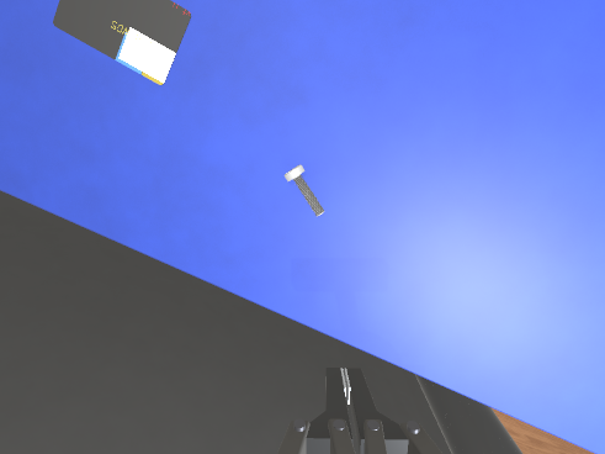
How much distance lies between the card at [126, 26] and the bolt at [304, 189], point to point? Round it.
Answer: 17 cm.
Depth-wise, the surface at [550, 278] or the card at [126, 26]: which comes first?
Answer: The card at [126, 26].
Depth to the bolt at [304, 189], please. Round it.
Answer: 24 cm.
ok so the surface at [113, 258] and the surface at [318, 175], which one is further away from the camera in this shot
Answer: The surface at [113, 258].
